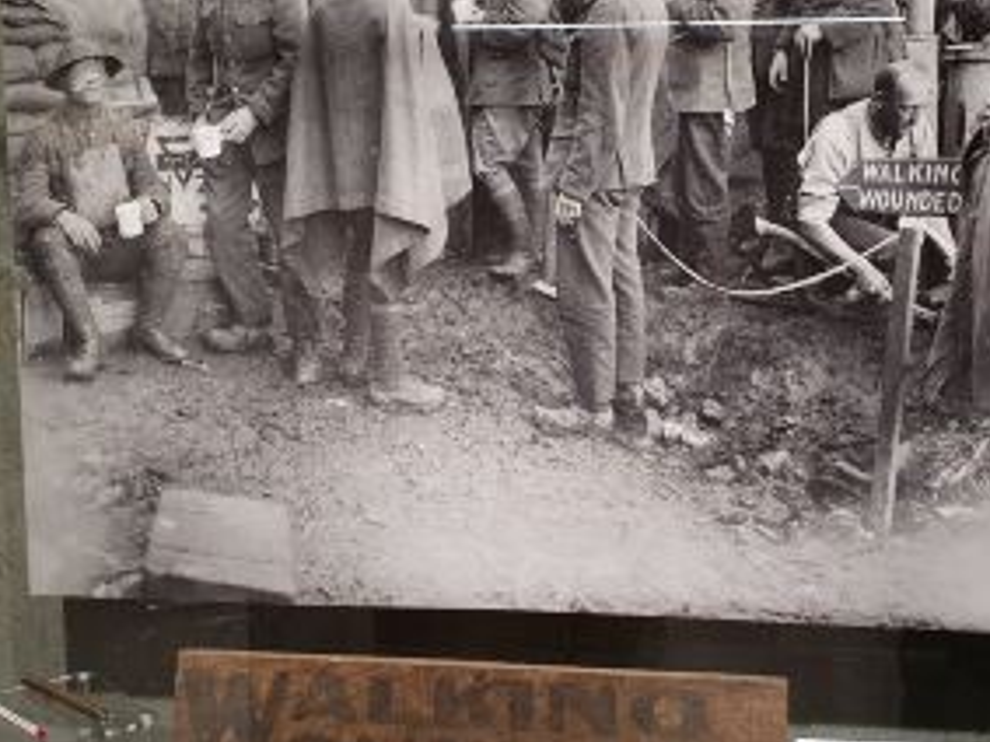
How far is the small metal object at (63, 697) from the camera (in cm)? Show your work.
Endpoints: (22, 677), (107, 717)
True size ≈ 13.4 cm
Size in pixels = √((107 − 22)² + (717 − 677)²) = 94 px
Focal length ≈ 1430 px
Depth = focal length × true size / size in pixels = 1430 × 13.4 / 94 = 203.9 cm
